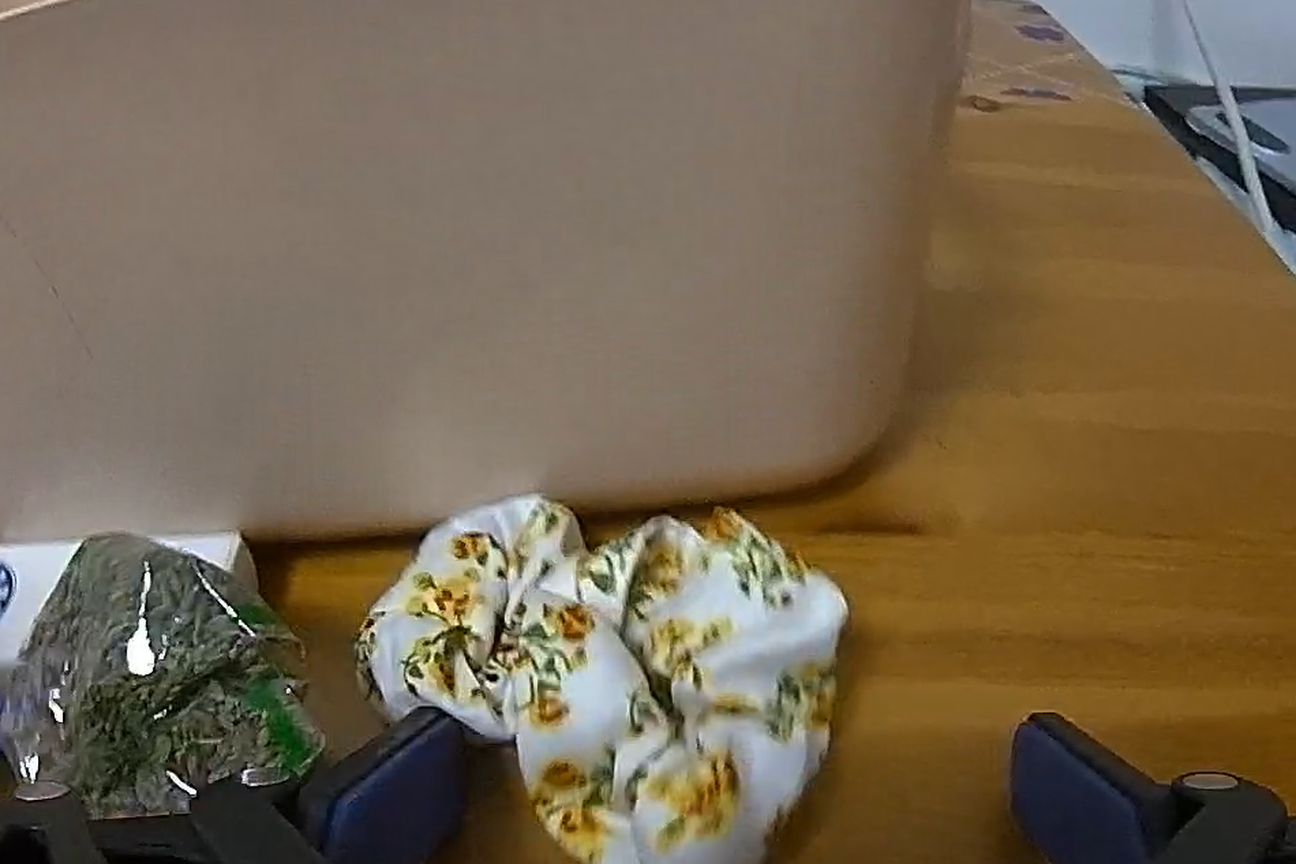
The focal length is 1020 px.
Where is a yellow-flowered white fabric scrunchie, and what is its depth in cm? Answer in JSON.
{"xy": [656, 676], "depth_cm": 14.4}
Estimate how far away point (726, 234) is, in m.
0.152
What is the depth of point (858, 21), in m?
0.133
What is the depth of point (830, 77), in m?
0.137
